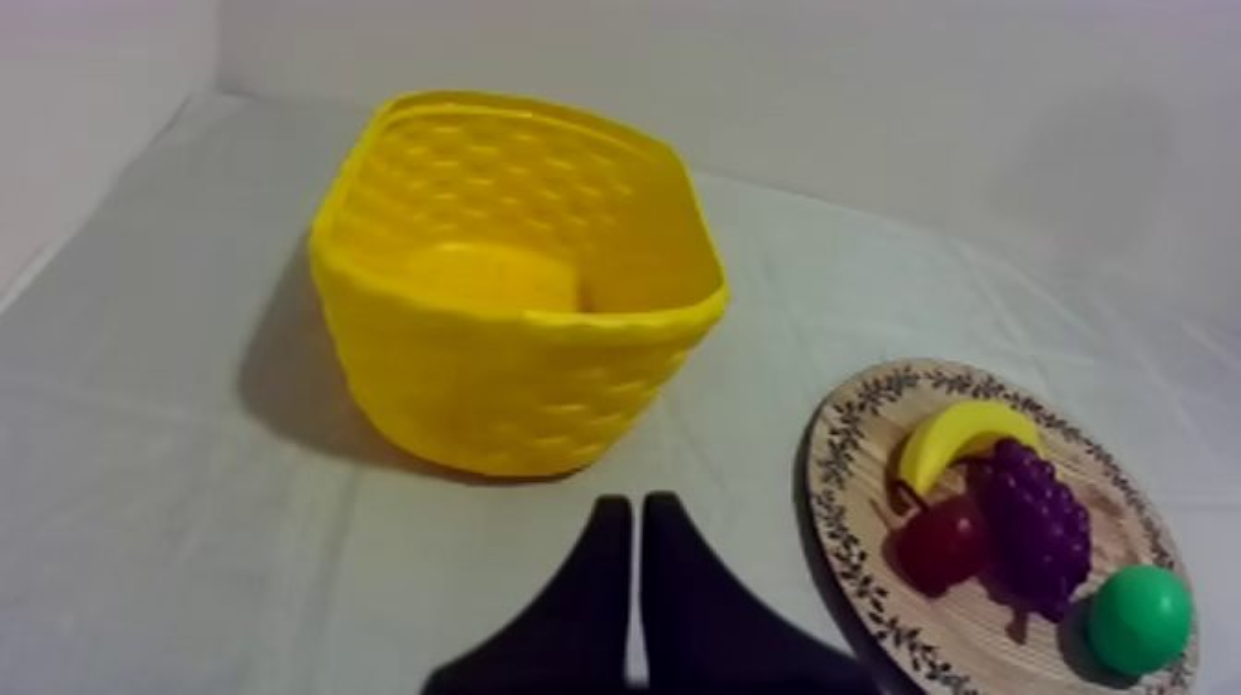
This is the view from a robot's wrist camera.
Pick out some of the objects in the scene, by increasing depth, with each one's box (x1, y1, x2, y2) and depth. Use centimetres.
- green ball: [1088, 566, 1193, 677], 30.0 cm
- round wooden plate: [805, 359, 1199, 695], 32.8 cm
- red cherry: [896, 490, 988, 597], 33.5 cm
- purple grape bunch: [981, 438, 1091, 623], 34.2 cm
- yellow banana: [898, 401, 1043, 495], 41.4 cm
- yellow plastic basket: [308, 92, 726, 477], 47.3 cm

